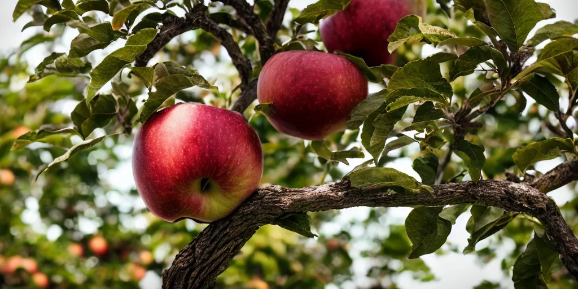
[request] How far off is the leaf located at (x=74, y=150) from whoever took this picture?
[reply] 44.7 centimeters
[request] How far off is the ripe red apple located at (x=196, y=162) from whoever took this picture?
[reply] 43.6 centimeters
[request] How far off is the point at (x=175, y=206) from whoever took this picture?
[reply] 44.8 centimeters
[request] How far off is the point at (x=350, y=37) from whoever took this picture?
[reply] 49.7 centimeters
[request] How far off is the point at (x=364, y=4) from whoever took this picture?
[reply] 49.1 centimeters
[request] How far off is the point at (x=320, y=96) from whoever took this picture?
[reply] 46.2 centimeters
